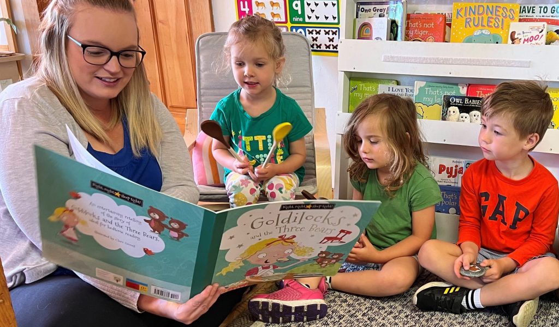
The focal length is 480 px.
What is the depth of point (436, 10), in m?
2.041
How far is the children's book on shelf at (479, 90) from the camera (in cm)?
197.0
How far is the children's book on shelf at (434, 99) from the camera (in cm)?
204.1
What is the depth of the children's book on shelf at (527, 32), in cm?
184.1
